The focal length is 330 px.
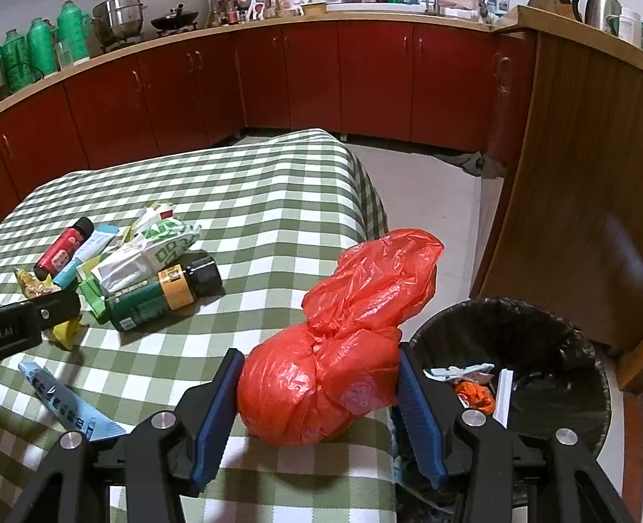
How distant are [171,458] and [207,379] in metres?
0.087

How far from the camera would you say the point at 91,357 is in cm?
15.3

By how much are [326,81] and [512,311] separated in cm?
167.1

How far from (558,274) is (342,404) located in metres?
0.758

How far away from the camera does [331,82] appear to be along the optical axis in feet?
5.298

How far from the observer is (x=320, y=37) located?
4.781 feet

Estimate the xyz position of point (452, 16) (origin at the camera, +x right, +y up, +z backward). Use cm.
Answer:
(78.7, 147.8, -147.7)

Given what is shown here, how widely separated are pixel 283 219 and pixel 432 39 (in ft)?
5.094

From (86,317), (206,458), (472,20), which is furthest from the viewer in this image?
(472,20)

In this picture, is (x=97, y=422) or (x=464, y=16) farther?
(x=464, y=16)

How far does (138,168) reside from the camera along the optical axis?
0.365 meters

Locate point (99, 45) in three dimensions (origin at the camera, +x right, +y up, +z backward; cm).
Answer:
(-115.1, 114.6, -116.4)

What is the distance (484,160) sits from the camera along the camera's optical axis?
1.297 meters

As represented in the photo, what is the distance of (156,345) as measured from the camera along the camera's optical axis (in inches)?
6.35

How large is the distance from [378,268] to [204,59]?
1872 mm

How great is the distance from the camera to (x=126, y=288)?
0.162 metres

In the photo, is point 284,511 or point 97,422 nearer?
point 284,511

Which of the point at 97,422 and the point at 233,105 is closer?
the point at 97,422

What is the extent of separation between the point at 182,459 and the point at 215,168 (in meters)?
0.317

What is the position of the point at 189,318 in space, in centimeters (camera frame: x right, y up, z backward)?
(-7.5, -3.2, -17.6)

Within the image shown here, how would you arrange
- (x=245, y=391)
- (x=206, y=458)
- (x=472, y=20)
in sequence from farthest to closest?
(x=472, y=20) > (x=245, y=391) > (x=206, y=458)

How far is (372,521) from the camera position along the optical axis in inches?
3.85

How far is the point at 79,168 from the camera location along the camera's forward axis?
3.418 ft
